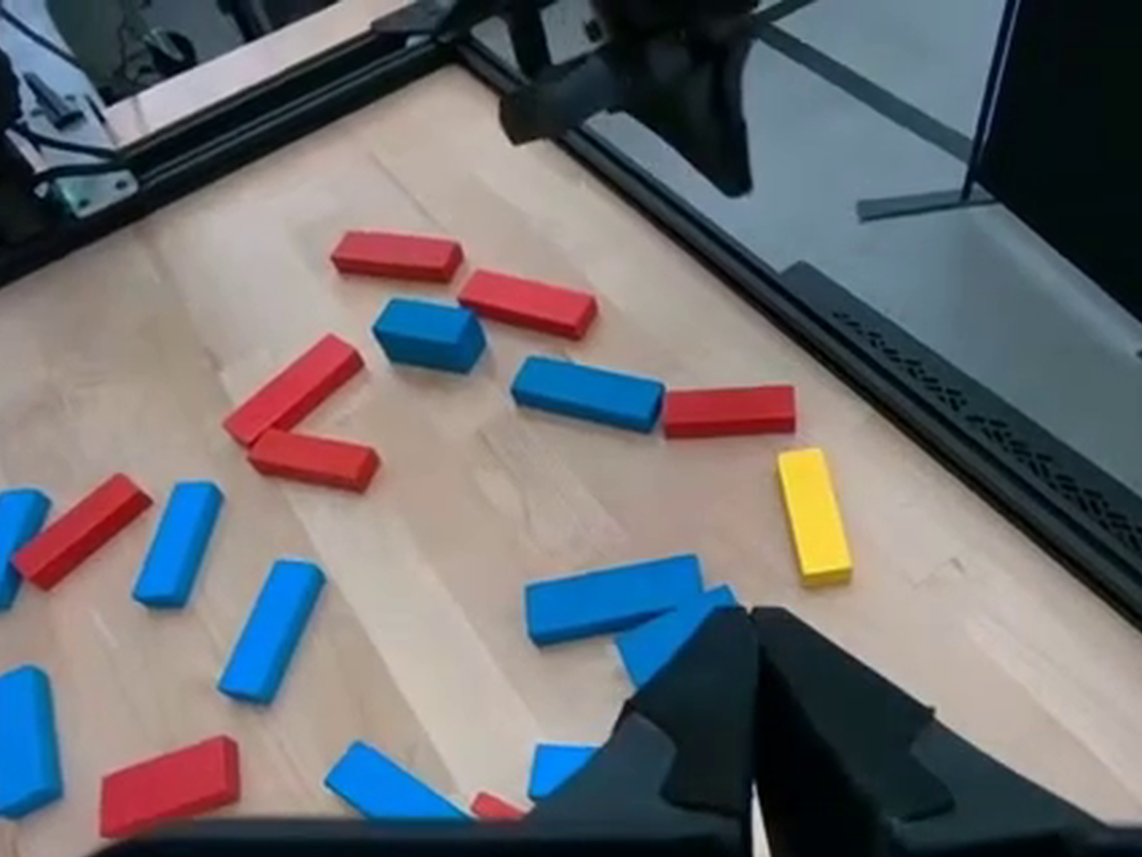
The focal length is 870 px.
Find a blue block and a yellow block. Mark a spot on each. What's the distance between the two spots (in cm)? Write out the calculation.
Blue block: pixel (579, 605), depth ≈ 44.2 cm
Yellow block: pixel (807, 484), depth ≈ 46.6 cm
Difference across the image ≈ 13.4 cm
Depth difference = 46.6 − 44.2 = 2.4 cm
Distance = √(difference across the image² + depth difference²) = √(13.4² + 2.4²) = 13.6 cm
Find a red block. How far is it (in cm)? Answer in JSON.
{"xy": [119, 501], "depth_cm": 51.5}
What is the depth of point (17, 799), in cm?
41.8
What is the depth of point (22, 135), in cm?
64.6
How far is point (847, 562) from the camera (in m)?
0.44
